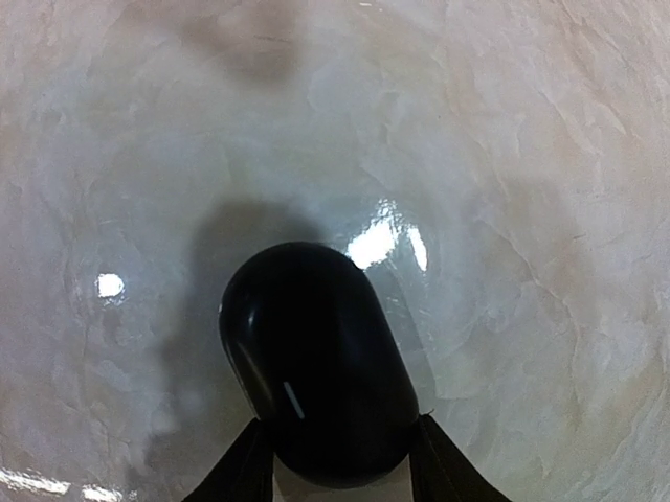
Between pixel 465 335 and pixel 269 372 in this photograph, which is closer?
pixel 269 372

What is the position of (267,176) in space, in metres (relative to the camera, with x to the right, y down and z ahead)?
(-0.020, -0.021, 0.100)

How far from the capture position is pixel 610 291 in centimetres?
10.9

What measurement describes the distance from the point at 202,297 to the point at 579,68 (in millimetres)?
169

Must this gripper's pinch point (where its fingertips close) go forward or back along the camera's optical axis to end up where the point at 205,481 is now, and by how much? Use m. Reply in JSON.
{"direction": "back", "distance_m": 0.034}

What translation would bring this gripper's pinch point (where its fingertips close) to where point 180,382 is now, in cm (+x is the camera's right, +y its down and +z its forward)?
(-4.8, -1.3, 0.1)

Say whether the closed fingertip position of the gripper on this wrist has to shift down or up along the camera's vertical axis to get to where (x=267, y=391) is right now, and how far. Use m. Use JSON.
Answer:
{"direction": "up", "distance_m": 0.019}

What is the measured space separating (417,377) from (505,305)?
0.036 m

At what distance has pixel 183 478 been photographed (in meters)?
0.092

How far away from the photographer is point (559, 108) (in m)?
0.111

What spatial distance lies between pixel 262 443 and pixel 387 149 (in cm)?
9.0

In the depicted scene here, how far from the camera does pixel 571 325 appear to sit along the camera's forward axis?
0.349 feet

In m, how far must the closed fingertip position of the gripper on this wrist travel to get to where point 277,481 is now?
0.028

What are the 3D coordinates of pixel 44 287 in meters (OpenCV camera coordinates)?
(-0.098, 0.013, 0.091)

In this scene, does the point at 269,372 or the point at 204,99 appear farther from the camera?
the point at 204,99

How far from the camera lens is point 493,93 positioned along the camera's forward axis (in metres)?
0.108

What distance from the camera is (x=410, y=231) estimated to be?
0.103 metres

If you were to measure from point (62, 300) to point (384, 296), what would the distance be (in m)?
0.104

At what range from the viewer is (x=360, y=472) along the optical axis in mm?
79

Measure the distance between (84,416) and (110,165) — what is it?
0.084 meters

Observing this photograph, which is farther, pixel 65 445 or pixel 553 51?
pixel 553 51

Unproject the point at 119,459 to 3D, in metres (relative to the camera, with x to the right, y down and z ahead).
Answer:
(-0.073, 0.071, 0.090)

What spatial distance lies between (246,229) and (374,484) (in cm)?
9.0

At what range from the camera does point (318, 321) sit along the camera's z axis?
81mm

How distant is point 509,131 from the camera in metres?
0.108
